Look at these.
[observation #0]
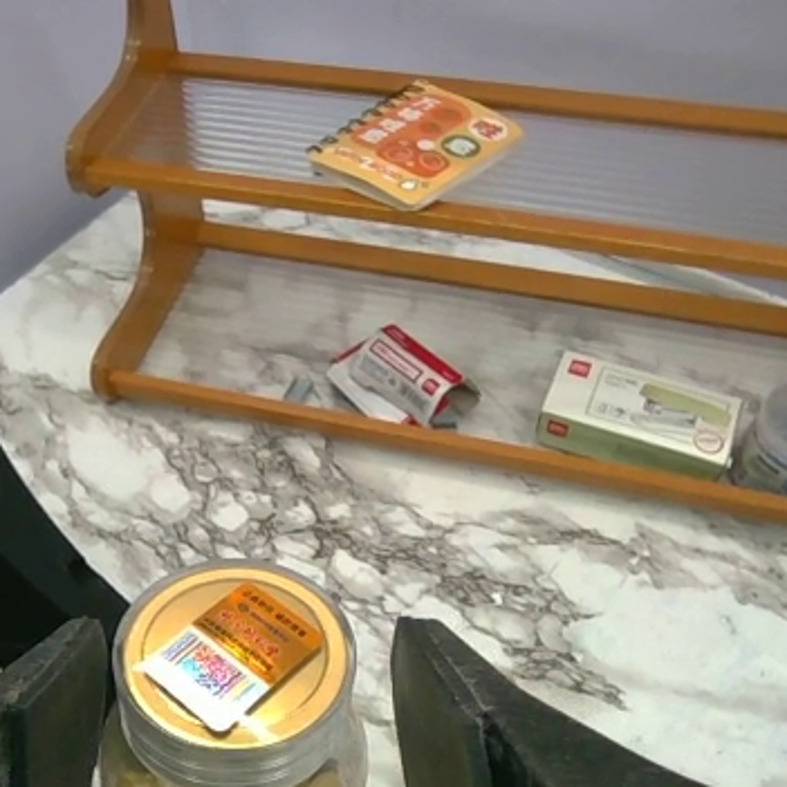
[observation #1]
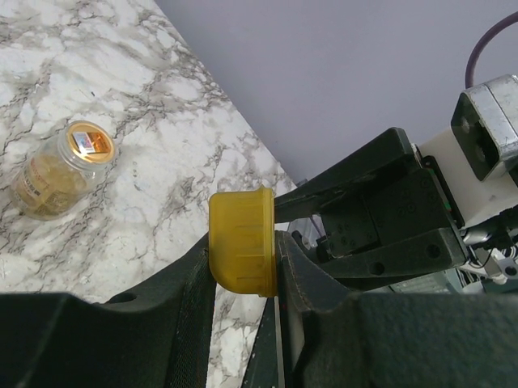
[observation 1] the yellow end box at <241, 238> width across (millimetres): 24
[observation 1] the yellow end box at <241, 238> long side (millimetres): 36
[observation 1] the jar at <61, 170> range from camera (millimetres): 239
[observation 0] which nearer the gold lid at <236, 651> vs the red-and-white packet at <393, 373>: gold lid
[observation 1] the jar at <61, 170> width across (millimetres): 49
